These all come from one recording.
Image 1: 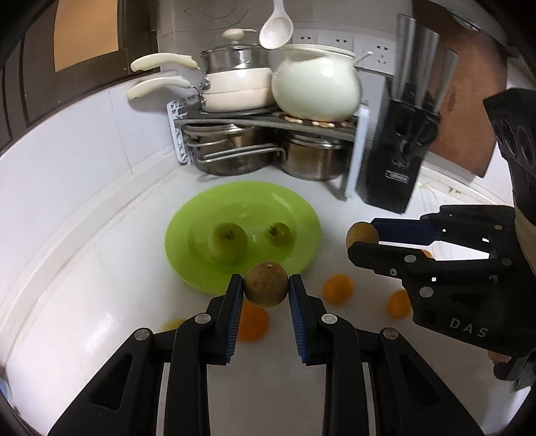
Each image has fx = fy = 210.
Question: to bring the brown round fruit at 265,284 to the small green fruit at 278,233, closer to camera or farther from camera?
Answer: Farther.

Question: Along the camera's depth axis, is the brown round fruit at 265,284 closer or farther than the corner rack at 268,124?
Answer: Closer.

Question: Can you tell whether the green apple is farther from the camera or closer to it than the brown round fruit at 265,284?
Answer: Farther.

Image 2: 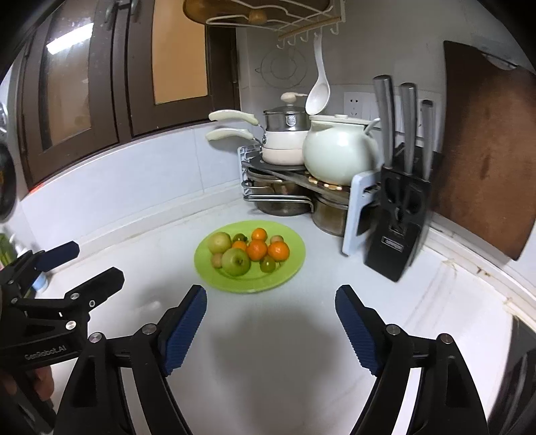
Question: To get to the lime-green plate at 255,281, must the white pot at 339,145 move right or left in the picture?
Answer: Left.

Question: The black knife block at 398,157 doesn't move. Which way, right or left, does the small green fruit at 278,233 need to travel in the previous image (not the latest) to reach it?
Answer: Right.

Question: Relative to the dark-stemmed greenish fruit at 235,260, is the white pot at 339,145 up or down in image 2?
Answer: Up.

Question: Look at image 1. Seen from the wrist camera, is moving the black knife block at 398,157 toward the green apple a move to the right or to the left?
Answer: Left.

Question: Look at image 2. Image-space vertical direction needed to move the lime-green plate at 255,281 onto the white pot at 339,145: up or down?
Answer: Up.

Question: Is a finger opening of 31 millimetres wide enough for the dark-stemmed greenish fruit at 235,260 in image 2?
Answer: Nope.

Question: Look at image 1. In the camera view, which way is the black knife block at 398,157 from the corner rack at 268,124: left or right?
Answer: Right.

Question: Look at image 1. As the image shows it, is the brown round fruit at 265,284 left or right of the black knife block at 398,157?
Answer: Left.

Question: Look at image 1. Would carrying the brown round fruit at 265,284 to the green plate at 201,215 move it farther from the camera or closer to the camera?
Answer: Farther.

